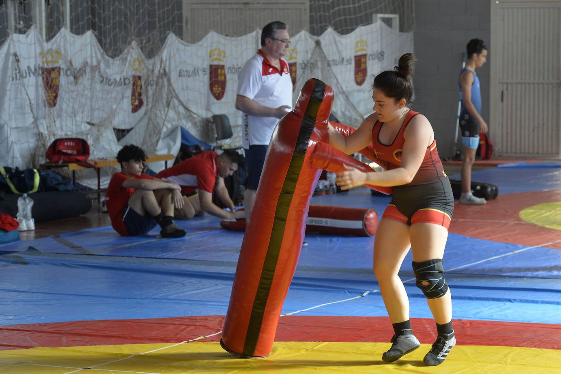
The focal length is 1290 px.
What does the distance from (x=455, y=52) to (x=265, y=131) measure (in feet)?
52.4

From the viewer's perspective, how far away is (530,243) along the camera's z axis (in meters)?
9.48

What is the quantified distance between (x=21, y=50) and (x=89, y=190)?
6.88 feet

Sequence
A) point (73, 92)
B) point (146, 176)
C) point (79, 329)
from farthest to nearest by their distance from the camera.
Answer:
point (73, 92) → point (146, 176) → point (79, 329)

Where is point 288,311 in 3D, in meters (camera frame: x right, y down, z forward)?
(0.04, 0.63, 6.52)

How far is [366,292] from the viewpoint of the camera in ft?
23.6

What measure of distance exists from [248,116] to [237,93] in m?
0.21

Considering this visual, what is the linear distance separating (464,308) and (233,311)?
1.82m

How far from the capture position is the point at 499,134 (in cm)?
2448

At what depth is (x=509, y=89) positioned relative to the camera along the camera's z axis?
24297mm

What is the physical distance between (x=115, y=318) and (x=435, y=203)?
206 cm

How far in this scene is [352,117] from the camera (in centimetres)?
2198

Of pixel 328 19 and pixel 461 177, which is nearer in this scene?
pixel 461 177

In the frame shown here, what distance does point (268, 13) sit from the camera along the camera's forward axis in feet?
76.7

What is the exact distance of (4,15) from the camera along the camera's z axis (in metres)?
17.9

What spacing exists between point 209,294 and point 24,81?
895 cm

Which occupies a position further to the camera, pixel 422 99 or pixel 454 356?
pixel 422 99

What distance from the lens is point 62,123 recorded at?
16797 millimetres

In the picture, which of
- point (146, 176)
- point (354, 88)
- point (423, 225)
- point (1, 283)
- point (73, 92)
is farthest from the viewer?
point (354, 88)

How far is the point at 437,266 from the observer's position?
480 cm

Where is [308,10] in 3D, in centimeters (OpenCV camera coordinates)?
(51, -324, 2364)

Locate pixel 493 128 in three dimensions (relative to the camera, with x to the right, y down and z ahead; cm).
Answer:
(403, -112, 2452)

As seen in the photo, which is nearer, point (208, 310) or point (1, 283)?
point (208, 310)
